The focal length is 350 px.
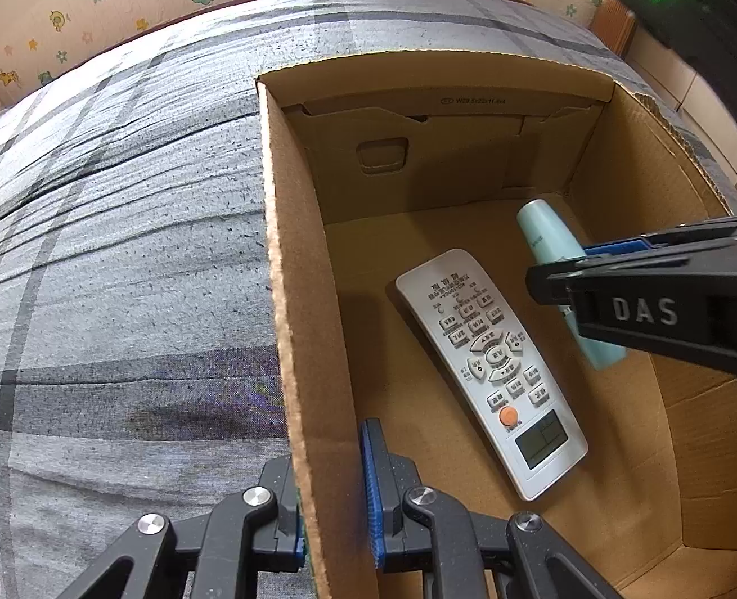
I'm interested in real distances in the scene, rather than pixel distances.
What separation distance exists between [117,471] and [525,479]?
0.741 feet

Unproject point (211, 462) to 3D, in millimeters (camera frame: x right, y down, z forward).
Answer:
(-82, 84, 154)

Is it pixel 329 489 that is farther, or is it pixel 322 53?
pixel 322 53

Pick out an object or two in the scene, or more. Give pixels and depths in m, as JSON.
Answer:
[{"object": "plaid bed", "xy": [89, 289], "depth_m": 0.210}, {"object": "white remote", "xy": [494, 368], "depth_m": 0.160}]

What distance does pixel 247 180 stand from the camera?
253 mm

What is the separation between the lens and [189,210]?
24.2 centimetres

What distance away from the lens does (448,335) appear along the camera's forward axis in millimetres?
166

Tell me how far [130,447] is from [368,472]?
15.9 cm

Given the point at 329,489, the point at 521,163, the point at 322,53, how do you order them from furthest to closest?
the point at 322,53 → the point at 521,163 → the point at 329,489

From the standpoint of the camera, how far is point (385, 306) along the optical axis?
198 millimetres

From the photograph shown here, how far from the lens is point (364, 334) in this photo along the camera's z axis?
0.623 feet

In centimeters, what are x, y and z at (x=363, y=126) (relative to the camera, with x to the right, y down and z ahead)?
(-0.1, -9.3, 17.0)

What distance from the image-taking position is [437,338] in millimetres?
165

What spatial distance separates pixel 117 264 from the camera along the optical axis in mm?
221

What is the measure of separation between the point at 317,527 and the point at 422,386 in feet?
0.417

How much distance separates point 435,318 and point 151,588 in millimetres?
157

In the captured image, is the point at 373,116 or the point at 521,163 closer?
the point at 373,116

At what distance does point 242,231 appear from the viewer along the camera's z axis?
228mm
